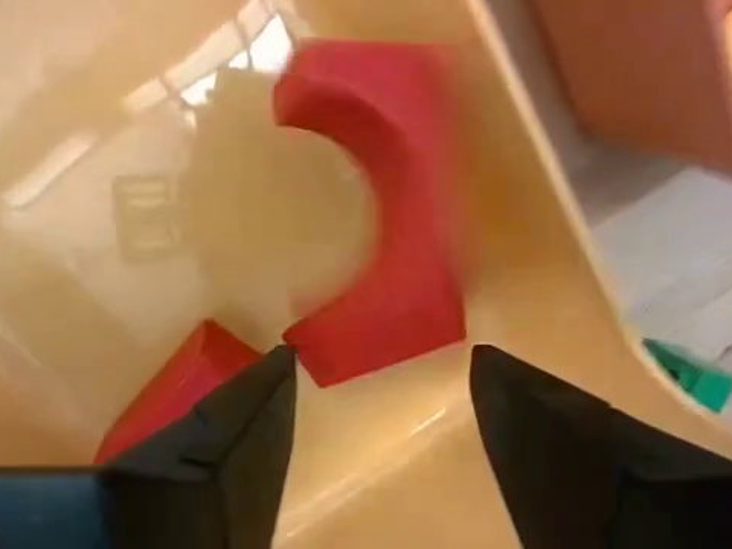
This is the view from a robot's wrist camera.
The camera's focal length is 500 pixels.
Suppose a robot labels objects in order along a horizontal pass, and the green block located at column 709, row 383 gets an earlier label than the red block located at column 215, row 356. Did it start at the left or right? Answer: right
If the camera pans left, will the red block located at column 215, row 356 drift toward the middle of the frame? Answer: yes
